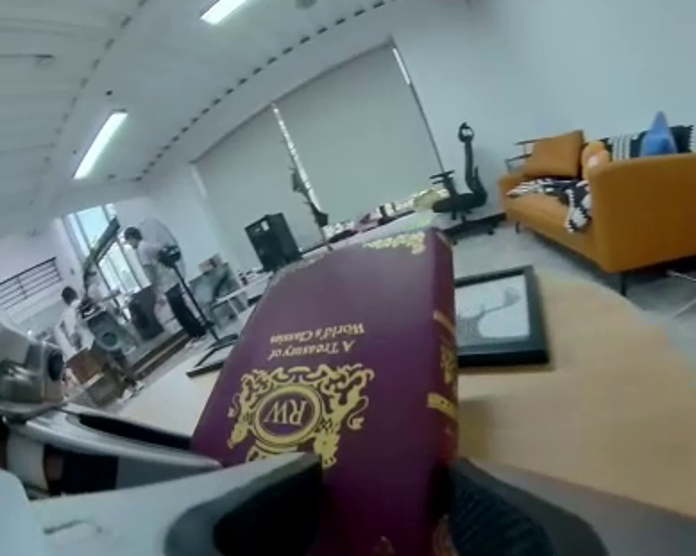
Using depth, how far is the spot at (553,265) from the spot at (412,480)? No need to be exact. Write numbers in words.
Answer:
One hundred sixty-one centimetres
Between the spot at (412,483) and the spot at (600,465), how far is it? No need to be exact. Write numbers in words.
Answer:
Eleven centimetres
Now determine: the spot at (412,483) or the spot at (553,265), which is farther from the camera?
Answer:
The spot at (553,265)
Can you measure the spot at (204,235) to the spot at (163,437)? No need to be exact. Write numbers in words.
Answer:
Four hundred twenty-six centimetres
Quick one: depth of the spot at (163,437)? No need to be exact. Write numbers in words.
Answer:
Thirteen centimetres
